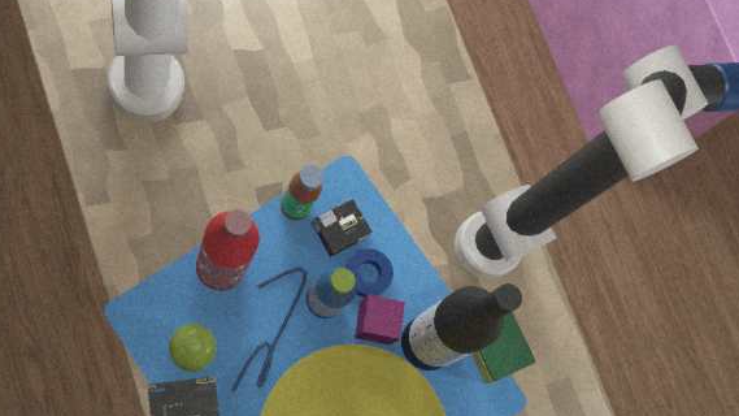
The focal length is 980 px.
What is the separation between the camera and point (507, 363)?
4.324 ft

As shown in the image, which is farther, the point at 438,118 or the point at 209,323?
the point at 438,118

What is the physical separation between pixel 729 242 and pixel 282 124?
5.060ft

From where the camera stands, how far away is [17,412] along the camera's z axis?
1.986m

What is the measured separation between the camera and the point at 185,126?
1.346m

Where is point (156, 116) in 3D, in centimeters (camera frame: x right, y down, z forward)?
(-28.8, -12.4, 131.7)

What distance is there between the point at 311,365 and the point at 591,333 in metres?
1.236

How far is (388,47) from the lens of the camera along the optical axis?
57.37 inches

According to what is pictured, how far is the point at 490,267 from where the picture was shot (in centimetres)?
135.3

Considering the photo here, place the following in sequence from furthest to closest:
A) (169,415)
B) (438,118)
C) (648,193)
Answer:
1. (648,193)
2. (438,118)
3. (169,415)

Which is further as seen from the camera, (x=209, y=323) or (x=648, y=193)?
(x=648, y=193)

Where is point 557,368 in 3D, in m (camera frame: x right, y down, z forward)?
(0.263, 0.224, 1.370)

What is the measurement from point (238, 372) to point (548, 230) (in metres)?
0.440

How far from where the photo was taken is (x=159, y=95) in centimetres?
131.2

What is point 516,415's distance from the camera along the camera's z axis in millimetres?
1335

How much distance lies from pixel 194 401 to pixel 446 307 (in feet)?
1.147

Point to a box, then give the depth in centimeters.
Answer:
[340, 228], 133.2 centimeters

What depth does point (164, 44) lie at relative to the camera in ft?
3.769
